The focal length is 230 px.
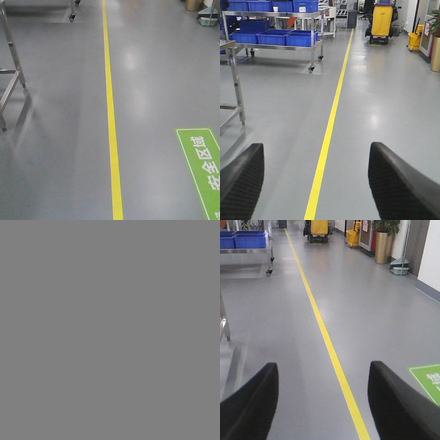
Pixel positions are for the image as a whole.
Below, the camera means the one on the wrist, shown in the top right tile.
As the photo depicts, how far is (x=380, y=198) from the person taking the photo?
10.6 centimetres

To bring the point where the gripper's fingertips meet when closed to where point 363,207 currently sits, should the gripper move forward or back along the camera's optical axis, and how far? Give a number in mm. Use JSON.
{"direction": "forward", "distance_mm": 1250}

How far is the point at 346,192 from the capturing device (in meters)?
1.462

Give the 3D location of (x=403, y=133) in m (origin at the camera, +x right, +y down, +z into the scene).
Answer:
(0.668, 0.217, 2.114)

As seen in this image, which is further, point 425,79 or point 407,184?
point 425,79

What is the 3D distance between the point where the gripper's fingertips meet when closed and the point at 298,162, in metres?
1.631

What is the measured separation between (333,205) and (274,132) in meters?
0.922

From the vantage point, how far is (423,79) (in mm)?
3513

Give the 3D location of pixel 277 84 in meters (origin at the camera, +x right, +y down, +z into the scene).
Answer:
(-0.731, -0.354, 3.110)

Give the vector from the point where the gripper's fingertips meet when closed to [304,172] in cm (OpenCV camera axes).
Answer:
(-16.9, 41.0, 147.9)

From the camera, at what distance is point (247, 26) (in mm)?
3876

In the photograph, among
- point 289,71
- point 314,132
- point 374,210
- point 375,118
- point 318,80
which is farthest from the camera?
point 289,71

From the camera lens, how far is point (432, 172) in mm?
1674

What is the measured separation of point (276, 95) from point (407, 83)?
6.143ft

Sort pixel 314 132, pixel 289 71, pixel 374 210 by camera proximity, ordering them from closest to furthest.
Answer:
pixel 374 210, pixel 314 132, pixel 289 71

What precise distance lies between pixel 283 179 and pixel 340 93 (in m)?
1.585

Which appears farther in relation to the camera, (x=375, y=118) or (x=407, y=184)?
(x=375, y=118)

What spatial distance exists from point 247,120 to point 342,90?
130.4 centimetres

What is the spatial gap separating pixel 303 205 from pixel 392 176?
138.5 cm

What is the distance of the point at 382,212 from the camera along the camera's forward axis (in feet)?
0.343

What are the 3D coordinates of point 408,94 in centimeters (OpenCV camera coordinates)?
(100.5, -20.3, 296.1)

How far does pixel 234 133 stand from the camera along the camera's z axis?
6.548 feet

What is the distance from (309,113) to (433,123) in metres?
1.230

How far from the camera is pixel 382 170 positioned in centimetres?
10.3

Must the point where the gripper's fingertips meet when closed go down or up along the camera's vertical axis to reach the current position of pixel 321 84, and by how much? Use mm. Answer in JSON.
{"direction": "up", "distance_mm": 383}

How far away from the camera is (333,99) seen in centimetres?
274.0

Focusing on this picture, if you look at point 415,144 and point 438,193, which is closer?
point 438,193
